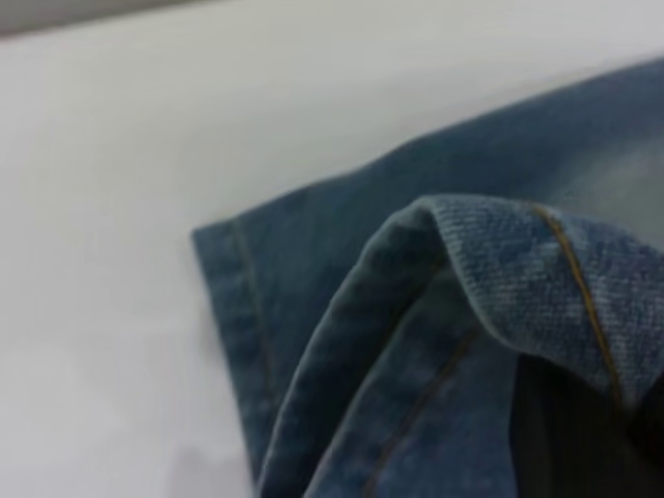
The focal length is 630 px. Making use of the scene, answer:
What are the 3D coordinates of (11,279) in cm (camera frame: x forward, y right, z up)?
(23.7, -12.1, -0.8)

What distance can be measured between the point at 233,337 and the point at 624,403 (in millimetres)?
154

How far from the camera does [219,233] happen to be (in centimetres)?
24.2

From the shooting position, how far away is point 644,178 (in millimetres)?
257

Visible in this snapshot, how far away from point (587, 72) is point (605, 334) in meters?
0.195

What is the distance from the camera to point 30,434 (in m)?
0.225

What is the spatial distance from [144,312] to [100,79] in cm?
9.7

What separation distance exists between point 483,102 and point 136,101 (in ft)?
0.465

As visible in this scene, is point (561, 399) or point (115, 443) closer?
point (561, 399)

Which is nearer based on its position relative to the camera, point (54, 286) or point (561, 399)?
point (561, 399)

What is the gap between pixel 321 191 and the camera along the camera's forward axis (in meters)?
0.248

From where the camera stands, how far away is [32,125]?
0.823ft

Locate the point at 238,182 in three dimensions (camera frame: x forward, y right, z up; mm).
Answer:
(250, -40, 30)

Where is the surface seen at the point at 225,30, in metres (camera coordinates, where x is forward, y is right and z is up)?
(0.266, -0.047, 0.094)

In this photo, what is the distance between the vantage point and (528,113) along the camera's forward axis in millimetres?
264

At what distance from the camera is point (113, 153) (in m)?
0.250

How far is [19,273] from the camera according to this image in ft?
0.780

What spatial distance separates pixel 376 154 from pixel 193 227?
7.8 cm

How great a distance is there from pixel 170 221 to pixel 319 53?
9.3 centimetres

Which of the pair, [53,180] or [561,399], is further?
[53,180]

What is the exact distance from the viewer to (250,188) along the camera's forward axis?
0.820ft
